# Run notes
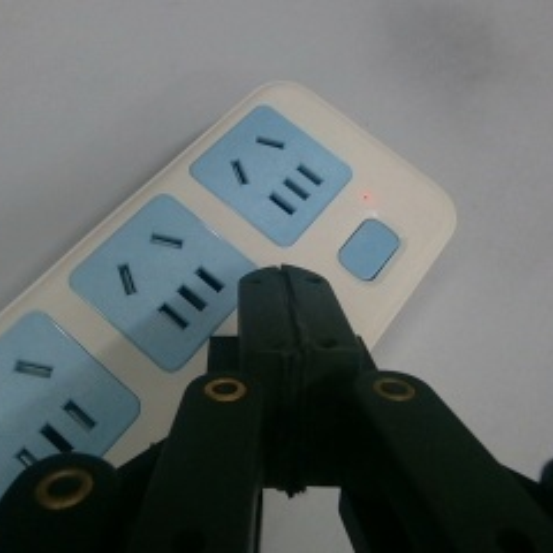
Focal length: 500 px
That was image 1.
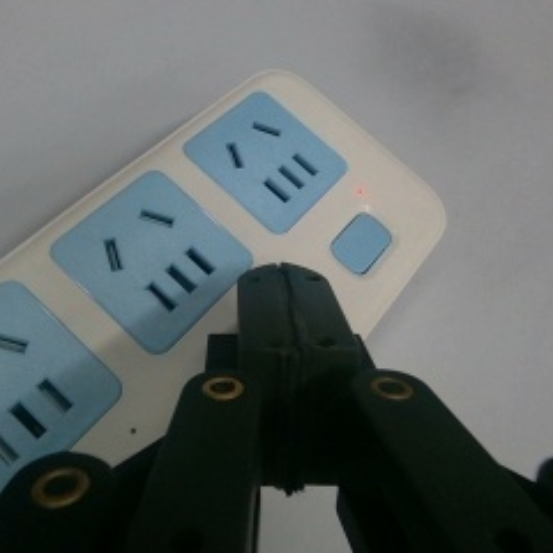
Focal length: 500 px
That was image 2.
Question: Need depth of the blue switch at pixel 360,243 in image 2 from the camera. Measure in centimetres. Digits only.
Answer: 12.9

